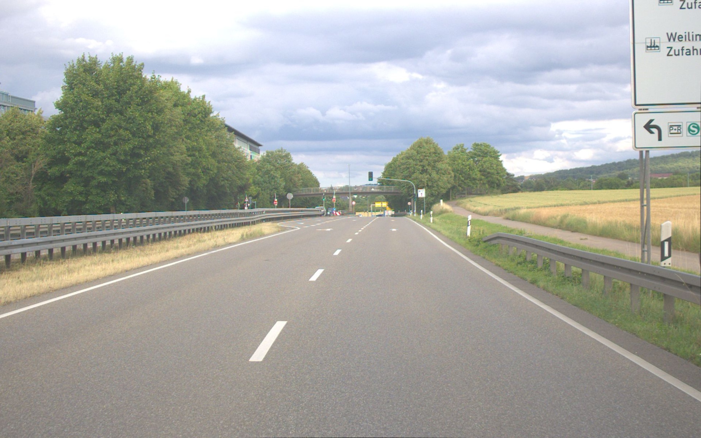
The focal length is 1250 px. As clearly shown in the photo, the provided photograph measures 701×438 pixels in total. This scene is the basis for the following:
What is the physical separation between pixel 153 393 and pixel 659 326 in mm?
7158

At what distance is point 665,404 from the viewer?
9260 mm

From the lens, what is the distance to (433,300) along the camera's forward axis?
18.8 metres

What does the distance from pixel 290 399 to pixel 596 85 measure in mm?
11456

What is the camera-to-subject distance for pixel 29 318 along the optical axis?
1556 cm

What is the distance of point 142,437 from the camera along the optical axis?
7.98m

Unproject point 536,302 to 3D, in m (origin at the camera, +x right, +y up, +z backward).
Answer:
(2.79, -1.29, -18.51)

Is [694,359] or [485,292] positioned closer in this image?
[694,359]

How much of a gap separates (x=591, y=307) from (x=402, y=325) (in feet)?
13.3

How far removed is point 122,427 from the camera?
8.25m

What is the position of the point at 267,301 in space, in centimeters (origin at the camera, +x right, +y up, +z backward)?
(-118, -127, -1833)

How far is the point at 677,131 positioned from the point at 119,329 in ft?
30.9

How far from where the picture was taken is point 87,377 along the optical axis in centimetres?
1056

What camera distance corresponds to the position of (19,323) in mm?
14934

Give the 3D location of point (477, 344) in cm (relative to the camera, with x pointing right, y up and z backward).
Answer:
(135, -135, -1306)

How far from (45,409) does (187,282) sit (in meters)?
13.6

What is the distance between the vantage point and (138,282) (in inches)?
870

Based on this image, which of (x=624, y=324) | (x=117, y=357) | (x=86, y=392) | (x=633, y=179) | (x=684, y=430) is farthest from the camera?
(x=633, y=179)

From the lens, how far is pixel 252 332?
14.2 m

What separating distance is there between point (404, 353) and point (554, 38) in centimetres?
881

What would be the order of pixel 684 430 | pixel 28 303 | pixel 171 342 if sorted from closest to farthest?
pixel 684 430 < pixel 171 342 < pixel 28 303

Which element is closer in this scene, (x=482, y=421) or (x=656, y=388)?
(x=482, y=421)

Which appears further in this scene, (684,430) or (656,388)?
(656,388)
